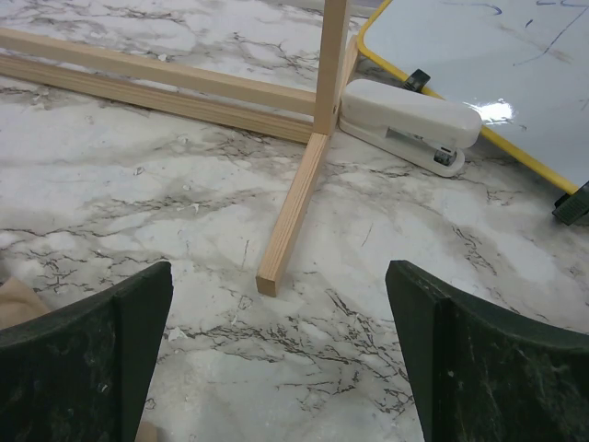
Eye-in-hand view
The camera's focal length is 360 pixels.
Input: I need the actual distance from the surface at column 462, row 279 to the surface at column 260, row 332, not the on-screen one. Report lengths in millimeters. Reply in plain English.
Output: The segment joining the surface at column 462, row 279 and the surface at column 260, row 332 has a length of 133 millimetres.
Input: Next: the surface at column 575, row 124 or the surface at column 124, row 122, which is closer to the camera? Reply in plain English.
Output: From the camera's viewpoint, the closer of the surface at column 575, row 124 and the surface at column 124, row 122 is the surface at column 575, row 124.
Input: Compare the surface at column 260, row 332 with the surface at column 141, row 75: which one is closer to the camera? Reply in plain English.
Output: Between the surface at column 260, row 332 and the surface at column 141, row 75, the lens is nearest to the surface at column 260, row 332.
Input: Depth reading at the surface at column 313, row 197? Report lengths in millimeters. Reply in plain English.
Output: The range from the camera to the surface at column 313, row 197 is 267 millimetres.
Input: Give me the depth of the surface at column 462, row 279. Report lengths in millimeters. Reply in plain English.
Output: The surface at column 462, row 279 sits 233 millimetres from the camera.
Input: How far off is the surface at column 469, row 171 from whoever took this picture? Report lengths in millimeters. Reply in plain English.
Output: Seen from the camera, the surface at column 469, row 171 lies at a depth of 286 millimetres.
